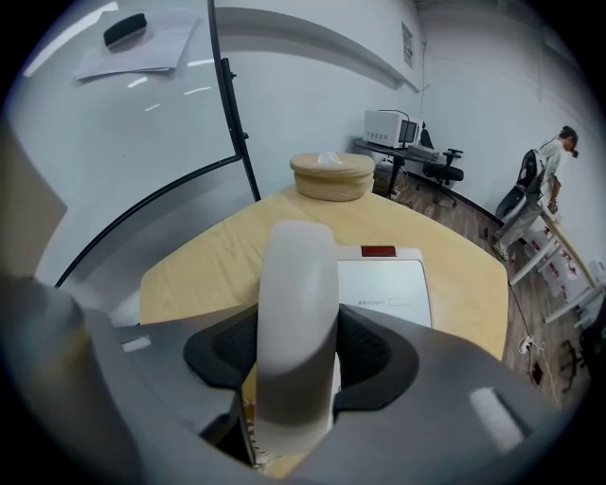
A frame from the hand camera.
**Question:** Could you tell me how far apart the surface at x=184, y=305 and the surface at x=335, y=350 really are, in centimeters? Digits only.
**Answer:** 25.7

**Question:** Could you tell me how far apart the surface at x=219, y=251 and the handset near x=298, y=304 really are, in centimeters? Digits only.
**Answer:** 25.3

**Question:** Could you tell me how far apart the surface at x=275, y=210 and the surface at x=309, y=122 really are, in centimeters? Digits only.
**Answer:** 83.9

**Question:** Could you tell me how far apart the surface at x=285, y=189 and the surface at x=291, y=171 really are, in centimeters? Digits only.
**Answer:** 61.0

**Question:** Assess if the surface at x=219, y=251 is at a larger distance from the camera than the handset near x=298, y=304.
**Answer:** yes

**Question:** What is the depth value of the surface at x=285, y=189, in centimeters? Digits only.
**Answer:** 40.0

